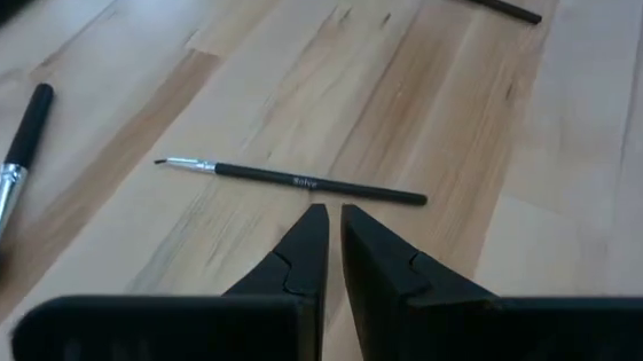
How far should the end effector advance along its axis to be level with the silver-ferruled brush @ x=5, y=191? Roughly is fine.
9 cm in the pointing direction.
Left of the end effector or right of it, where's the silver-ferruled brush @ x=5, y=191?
I'd say left.
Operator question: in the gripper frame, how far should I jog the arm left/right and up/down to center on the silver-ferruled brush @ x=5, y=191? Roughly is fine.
The gripper should go 17 cm left and 3 cm down.
